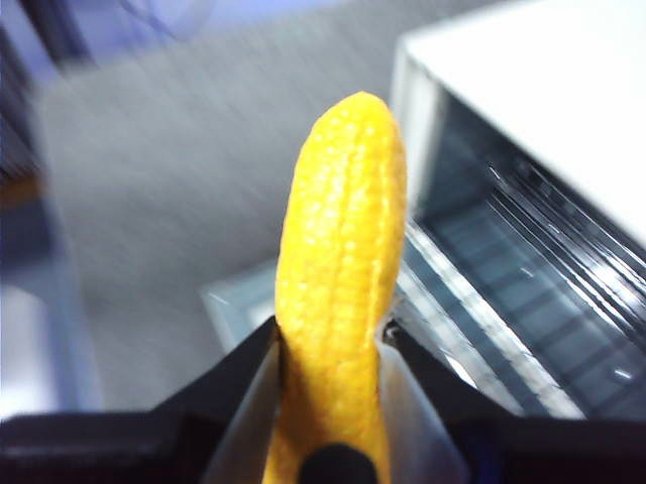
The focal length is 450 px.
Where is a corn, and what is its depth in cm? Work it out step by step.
Location: (344, 219)
Opposite edges: (329, 443), (347, 98)
Size in the image = √((347 − 329)² + (443 − 98)²) = 345 px
True size ≈ 9.2 cm
Depth = focal length × true size / size in the image = 450 × 9.2 / 345 = 12.0 cm
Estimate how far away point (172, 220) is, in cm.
42.0
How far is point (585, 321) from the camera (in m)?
0.360
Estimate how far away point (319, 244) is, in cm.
11.5
